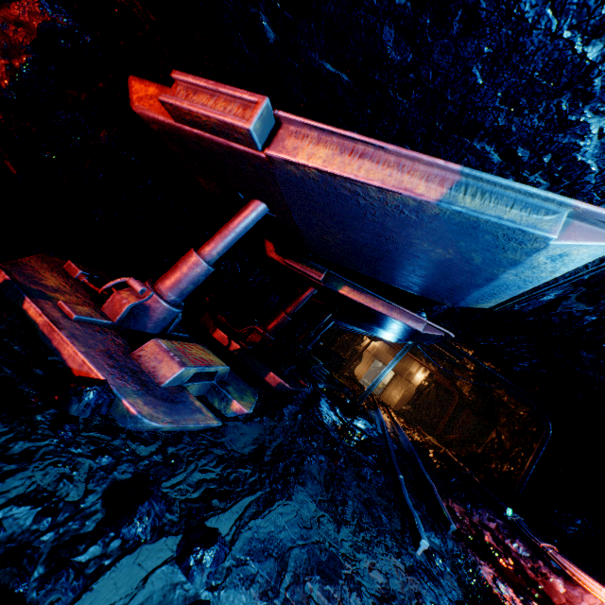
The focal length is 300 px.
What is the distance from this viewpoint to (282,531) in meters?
1.76

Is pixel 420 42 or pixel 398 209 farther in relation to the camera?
pixel 398 209

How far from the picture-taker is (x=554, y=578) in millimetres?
4898

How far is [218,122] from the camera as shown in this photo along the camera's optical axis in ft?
5.59

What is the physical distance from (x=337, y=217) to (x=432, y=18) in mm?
1177

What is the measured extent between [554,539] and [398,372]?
15023 millimetres

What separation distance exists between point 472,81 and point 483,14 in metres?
0.23

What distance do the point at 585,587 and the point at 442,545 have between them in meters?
3.39

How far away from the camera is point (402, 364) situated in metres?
22.2

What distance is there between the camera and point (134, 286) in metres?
2.38

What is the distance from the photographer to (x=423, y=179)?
1525 mm

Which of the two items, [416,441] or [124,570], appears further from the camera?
[416,441]

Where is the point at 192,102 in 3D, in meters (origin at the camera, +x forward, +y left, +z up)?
(1.76, 0.64, 1.17)

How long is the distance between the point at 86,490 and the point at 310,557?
130 centimetres

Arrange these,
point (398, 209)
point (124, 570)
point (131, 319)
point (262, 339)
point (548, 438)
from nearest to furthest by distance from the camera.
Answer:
point (124, 570), point (398, 209), point (131, 319), point (262, 339), point (548, 438)

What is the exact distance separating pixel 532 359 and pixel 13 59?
11.2 metres

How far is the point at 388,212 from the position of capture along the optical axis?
1763 mm

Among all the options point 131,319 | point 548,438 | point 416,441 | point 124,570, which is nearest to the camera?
point 124,570

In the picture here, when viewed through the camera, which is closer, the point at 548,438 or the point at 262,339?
the point at 262,339

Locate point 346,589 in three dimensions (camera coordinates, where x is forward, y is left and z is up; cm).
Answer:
(171, -25, -162)

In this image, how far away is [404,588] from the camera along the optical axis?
2.13 meters

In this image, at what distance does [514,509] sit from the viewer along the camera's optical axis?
8156 mm

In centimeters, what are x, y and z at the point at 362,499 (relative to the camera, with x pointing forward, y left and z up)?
(305, -60, -199)
